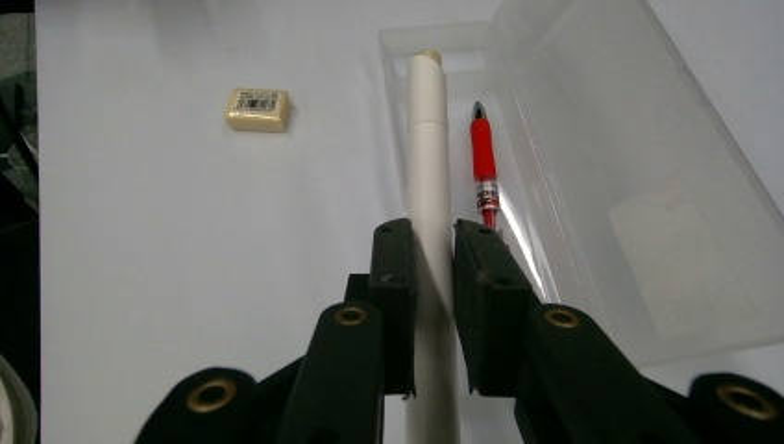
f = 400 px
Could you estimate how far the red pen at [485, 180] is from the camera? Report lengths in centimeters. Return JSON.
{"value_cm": 20.5}
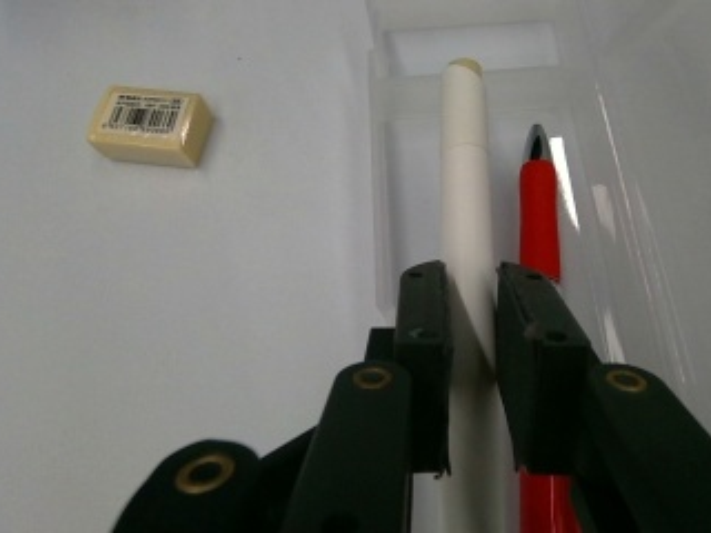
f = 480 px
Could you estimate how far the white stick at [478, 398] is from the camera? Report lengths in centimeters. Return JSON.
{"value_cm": 8.8}
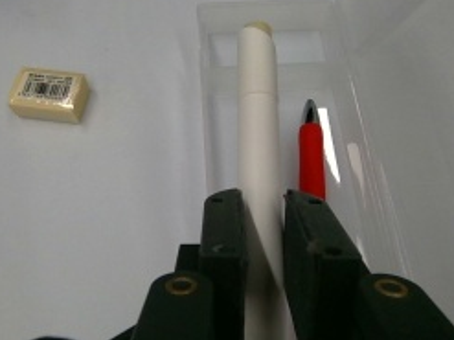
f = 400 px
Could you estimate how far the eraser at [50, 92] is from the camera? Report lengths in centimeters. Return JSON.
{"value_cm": 18.8}
